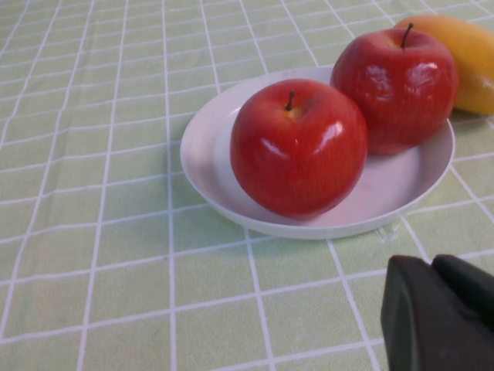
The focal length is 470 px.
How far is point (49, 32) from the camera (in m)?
0.577
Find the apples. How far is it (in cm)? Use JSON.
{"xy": [299, 147], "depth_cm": 24.4}
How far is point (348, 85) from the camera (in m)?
0.297
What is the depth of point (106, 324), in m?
0.258
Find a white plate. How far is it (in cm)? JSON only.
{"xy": [208, 147], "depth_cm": 35.7}
